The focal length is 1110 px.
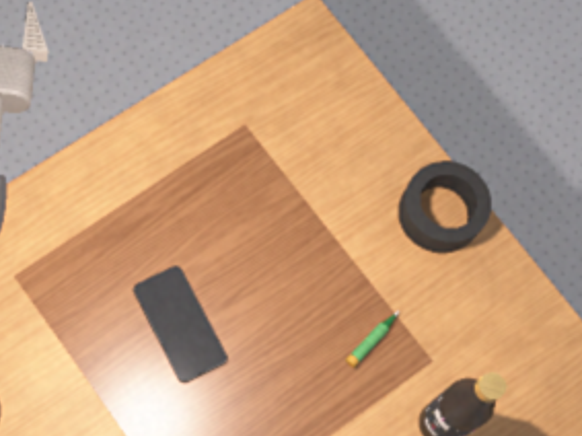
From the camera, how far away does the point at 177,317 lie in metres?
1.454

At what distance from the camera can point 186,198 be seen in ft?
4.998

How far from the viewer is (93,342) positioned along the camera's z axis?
4.714ft

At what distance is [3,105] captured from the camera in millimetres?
1207

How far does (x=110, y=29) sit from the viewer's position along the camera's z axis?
2.406 m

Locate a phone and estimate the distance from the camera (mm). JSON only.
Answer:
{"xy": [179, 323], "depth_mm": 1451}

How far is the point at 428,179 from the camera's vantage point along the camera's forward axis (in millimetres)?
1522

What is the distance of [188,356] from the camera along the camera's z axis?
143.6 centimetres

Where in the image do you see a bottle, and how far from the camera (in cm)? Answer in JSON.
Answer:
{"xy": [461, 410], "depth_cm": 129.8}

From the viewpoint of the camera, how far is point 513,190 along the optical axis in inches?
93.60
